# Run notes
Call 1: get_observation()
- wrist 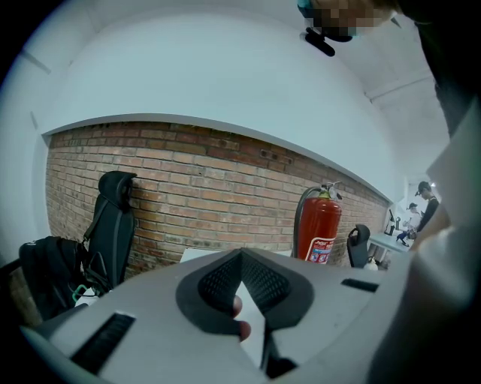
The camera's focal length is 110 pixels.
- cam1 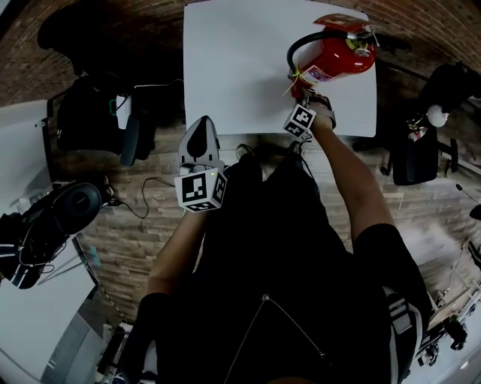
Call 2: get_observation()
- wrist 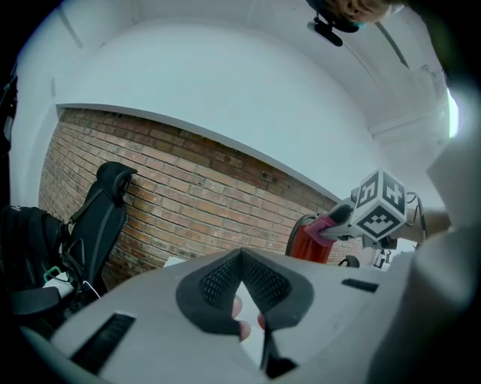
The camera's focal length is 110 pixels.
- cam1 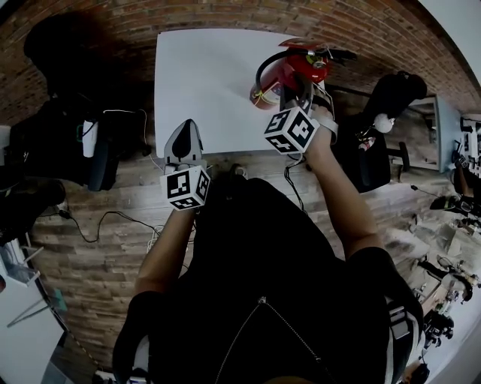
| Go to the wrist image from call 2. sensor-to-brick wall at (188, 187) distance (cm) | 58.3 |
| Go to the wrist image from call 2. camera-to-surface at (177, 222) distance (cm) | 56.0 |
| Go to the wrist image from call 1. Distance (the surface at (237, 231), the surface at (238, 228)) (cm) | 1.5 |
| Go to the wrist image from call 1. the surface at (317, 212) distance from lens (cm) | 29.0 |
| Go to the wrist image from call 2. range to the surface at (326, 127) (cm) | 66.9 |
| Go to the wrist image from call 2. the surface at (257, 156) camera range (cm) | 59.1 |
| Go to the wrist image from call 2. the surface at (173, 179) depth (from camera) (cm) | 56.4 |
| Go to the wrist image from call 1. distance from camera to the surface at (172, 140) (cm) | 54.5 |
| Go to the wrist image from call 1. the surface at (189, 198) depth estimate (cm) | 59.1 |
